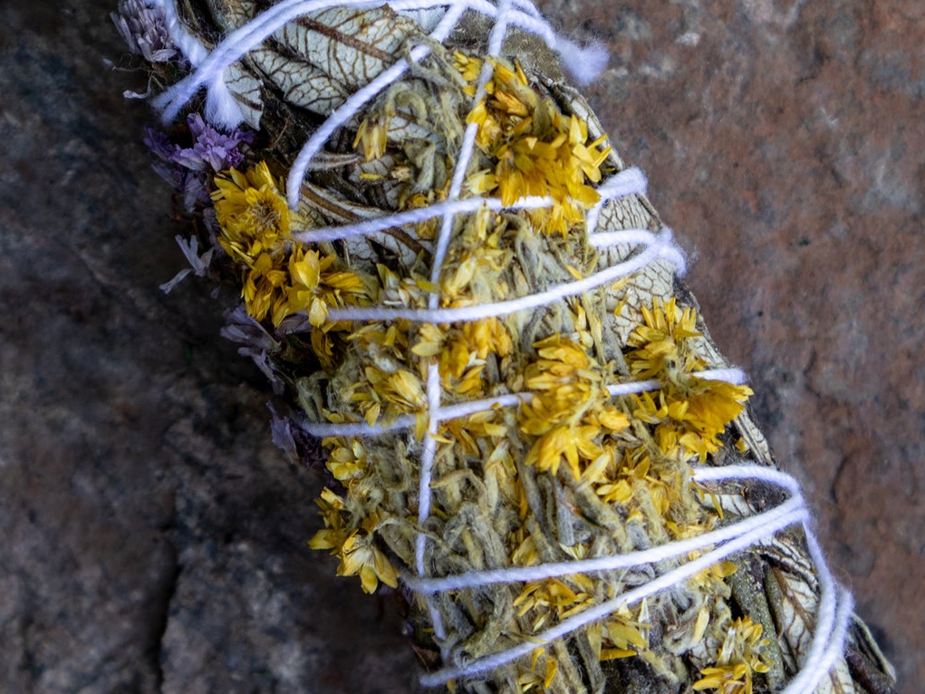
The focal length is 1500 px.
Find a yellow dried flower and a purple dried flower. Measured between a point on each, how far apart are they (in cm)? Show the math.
Yellow dried flower: at (250, 212), depth ~ 14.8 cm
Purple dried flower: at (197, 159), depth ~ 15.1 cm
Offset across the image ~ 0.8 cm
Depth offset = 15.1 - 14.8 = 0.3 cm
Total distance = sqrt(offset across the image**2 + depth offset**2) = sqrt(0.8**2 + 0.3**2) = 0.9 cm
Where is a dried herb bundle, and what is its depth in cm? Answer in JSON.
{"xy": [495, 337], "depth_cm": 14.4}
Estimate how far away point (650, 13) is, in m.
0.187
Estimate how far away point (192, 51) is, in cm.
14.9
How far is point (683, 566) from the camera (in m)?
0.151
